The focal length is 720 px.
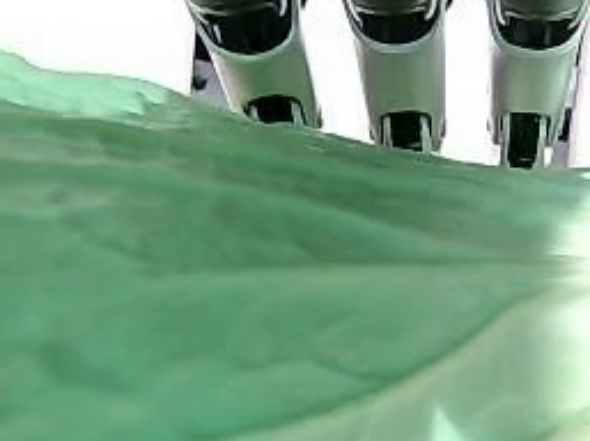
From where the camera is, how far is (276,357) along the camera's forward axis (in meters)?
0.09

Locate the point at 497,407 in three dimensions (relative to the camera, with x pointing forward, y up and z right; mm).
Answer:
(91, -24, 26)

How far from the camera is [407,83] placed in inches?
5.91

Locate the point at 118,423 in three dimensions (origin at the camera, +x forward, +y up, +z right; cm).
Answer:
(8.6, -2.3, -2.0)

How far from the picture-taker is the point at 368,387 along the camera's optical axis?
0.296ft

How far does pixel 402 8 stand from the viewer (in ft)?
0.44

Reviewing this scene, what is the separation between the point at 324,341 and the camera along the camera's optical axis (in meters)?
0.09

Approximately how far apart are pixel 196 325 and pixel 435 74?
82mm

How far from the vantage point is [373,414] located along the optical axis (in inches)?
3.51

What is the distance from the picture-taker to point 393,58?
145 mm

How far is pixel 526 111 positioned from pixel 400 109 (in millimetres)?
26

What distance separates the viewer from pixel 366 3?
0.13 meters

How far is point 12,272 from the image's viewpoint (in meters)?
0.10

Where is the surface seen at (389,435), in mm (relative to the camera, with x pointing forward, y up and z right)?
(89, -27, 11)
